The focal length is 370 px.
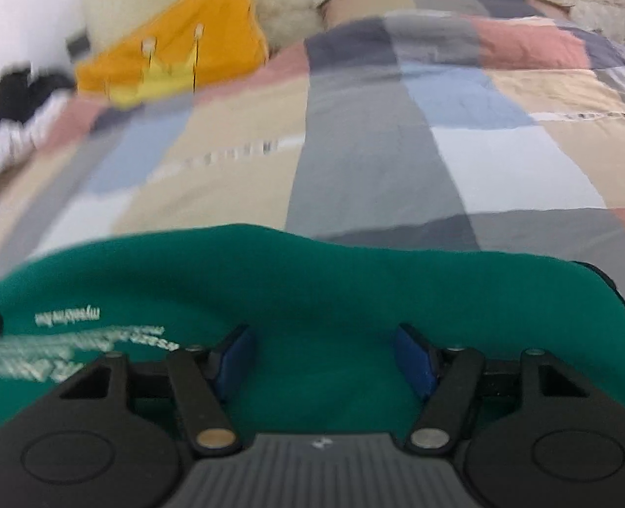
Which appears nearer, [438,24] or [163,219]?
[163,219]

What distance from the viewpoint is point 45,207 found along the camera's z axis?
1.679 feet

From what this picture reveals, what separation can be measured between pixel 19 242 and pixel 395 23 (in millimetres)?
769

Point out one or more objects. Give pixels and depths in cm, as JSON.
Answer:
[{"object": "bedspread", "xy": [368, 139], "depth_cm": 42.1}]

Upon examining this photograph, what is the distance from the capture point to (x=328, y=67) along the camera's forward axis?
0.61m

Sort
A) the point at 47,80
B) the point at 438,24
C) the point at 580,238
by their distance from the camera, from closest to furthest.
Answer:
the point at 580,238, the point at 438,24, the point at 47,80

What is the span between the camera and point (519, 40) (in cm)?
51.6

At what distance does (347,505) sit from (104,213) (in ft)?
1.65

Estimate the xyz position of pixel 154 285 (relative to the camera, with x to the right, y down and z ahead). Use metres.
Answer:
(-0.067, 0.014, 0.143)

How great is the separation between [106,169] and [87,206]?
0.11 metres

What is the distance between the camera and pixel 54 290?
142mm

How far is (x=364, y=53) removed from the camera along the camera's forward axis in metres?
0.60

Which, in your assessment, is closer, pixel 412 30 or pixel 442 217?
pixel 442 217

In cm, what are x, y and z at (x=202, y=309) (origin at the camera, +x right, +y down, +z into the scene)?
(-4.4, 2.2, 13.9)

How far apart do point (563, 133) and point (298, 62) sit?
0.50 meters

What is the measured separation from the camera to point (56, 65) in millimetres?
1051

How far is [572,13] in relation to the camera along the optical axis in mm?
671

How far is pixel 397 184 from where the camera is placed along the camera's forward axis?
34.3 centimetres
